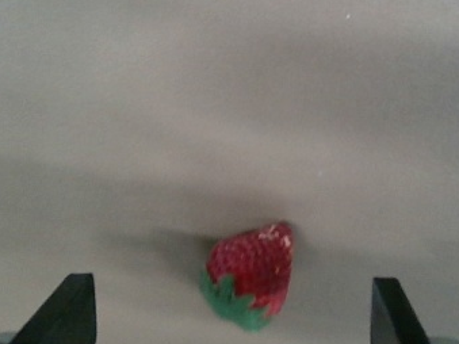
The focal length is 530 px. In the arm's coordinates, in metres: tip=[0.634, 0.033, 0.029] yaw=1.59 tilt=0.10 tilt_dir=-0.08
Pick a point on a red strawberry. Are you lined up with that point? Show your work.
Red strawberry: pixel (247, 275)
Spot straight below the gripper: (240, 274)
Error right in the picture ~ 0.002 m
Error up in the picture ~ 0.000 m
Picture right, in the arm's axes = (cos(yaw), sin(yaw)) = (cos(1.59), sin(1.59)) = (-0.019, 1.000)
Picture up, in the arm's axes = (-sin(yaw), cos(yaw)) = (-1.000, -0.019)
Move = error right * picture right + error up * picture up = 0.002 * (-0.019, 1.000) + 0.000 * (-1.000, -0.019) = (0.000, 0.002) m
Goal = tip + move = (0.634, 0.033) + (0.000, 0.002) = (0.634, 0.035) m
Distance to move = sqrt(0.000**2 + 0.002**2) = 0.002 m
Lined up (within 0.02 m)? 0.002 < 0.02, so yes
